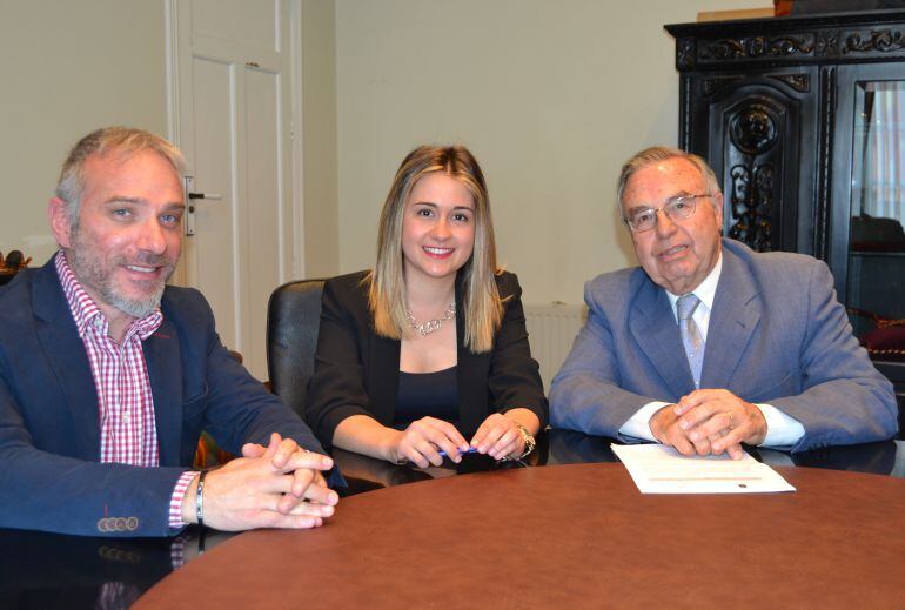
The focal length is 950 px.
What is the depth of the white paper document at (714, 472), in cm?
149.8
